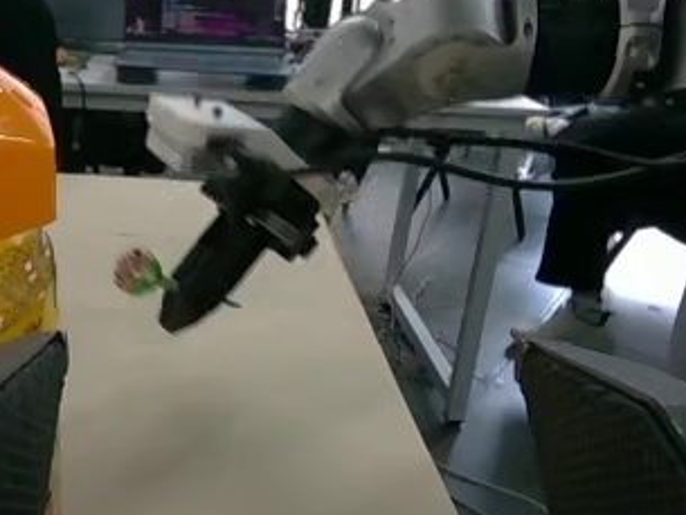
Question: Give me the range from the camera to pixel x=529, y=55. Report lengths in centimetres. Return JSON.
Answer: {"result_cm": 43.5}

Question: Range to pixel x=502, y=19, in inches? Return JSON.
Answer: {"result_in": 16.9}

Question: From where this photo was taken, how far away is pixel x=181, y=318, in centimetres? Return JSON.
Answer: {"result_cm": 47.7}

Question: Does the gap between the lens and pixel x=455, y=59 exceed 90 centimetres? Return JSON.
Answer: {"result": false}

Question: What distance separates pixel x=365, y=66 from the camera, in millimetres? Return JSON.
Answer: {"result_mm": 447}

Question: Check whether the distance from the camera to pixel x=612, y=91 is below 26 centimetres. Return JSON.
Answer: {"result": false}

